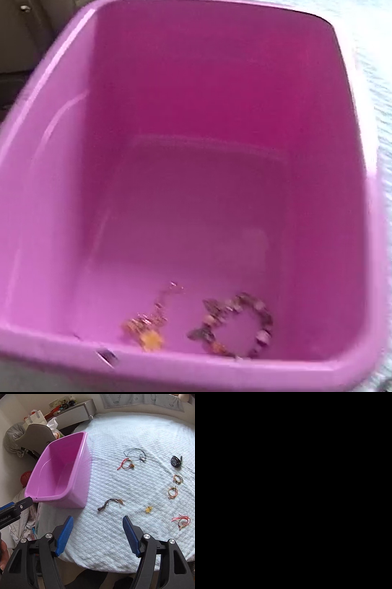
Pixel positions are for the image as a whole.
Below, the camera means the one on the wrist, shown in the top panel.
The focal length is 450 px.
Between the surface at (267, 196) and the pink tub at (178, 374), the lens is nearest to the pink tub at (178, 374).
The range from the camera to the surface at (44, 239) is 33.8 centimeters.
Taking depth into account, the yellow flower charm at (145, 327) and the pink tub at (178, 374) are 20.7 centimeters apart.
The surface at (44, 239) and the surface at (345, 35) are 31.3 centimeters apart.
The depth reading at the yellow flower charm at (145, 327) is 38.7 centimeters.
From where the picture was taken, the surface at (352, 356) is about 19.1 centimeters away.
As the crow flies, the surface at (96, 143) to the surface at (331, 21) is 25.9 centimeters.
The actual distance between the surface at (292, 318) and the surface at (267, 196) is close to 14.9 centimeters.
